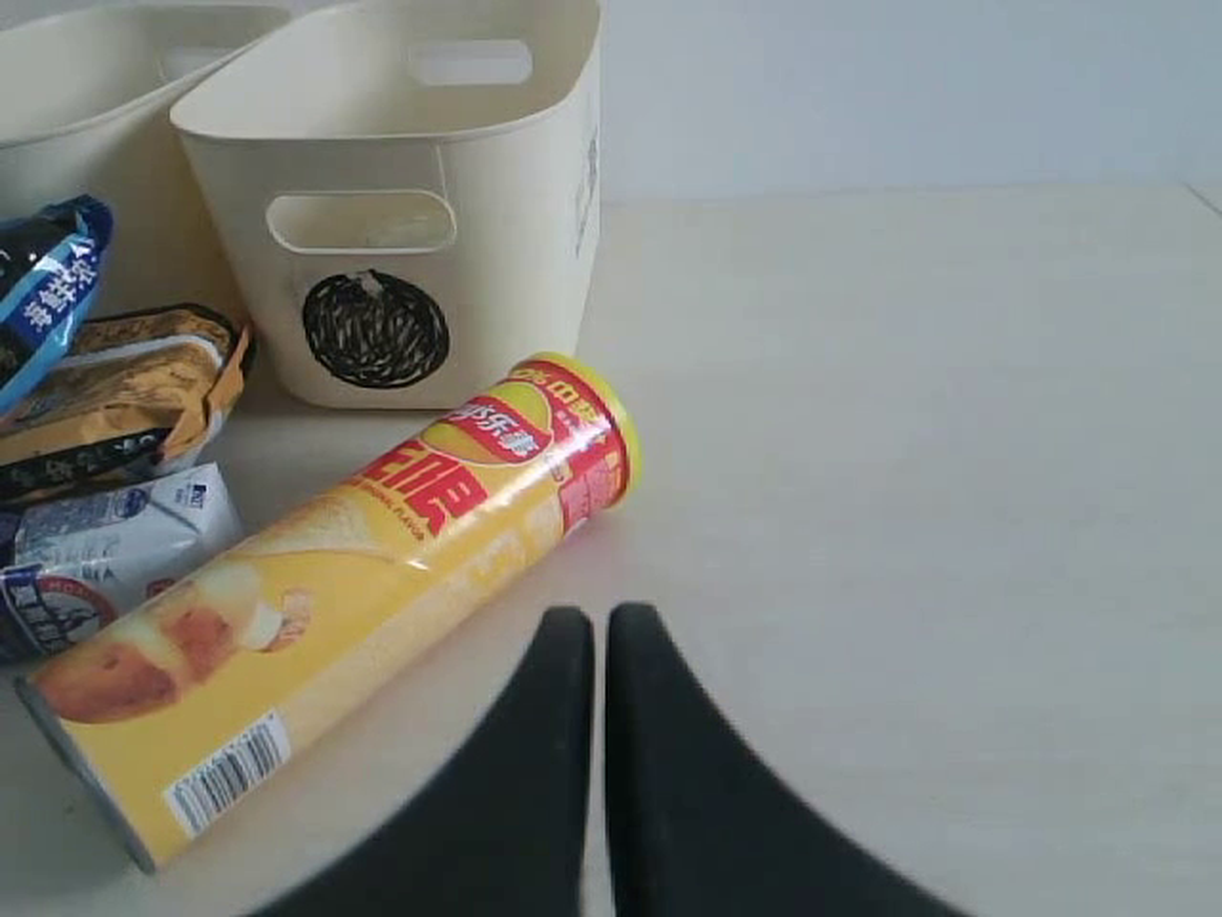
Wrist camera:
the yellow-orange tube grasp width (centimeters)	6
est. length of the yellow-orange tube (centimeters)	21
